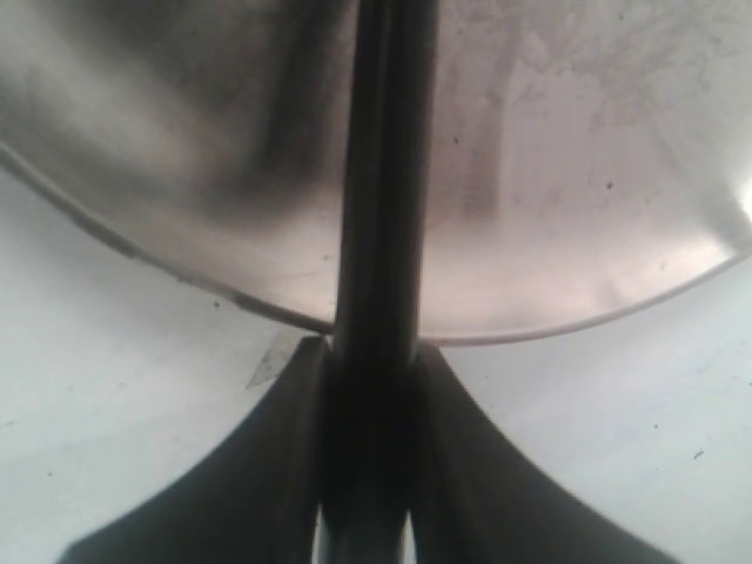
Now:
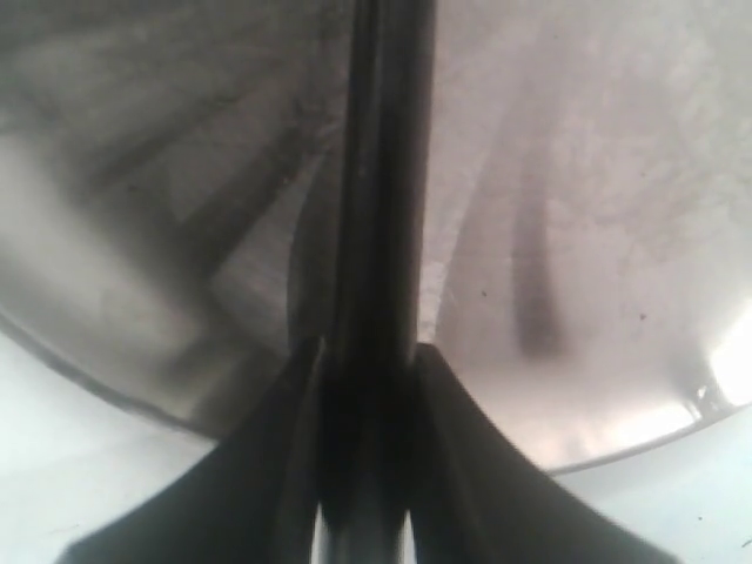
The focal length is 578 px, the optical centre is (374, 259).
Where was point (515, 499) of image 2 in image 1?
on the gripper
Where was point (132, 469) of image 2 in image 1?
[94, 336]
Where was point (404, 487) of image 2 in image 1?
moved
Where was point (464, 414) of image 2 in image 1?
on the gripper
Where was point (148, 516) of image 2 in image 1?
on the gripper
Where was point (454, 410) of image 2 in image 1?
on the gripper
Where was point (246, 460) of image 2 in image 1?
on the gripper
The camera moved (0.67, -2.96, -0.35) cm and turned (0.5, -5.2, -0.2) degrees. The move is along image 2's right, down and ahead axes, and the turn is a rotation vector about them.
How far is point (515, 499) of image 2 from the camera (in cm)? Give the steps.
Match in image 1: it moves with the camera, so can't triangulate
Estimated depth: about 7.4 cm
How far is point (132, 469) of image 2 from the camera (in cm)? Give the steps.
Match in image 1: (94, 336)
Lens distortion: small
Corrected for the turn = (94, 336) rotated by (-0.5, 5.2, 0.2) degrees = (156, 337)
Parallax in y = 337 - 469 = -132 px
Pixels from centre = 337 - 259 = 78 px
Depth = (focal length * move down - pixels from centre * move ahead) / parallax = (578 * (-2.96) - 78 * (-0.35)) / (-132) = (-1710.88 - (-27.3)) / (-132) = -1683.58 / (-132) = 12.8 cm
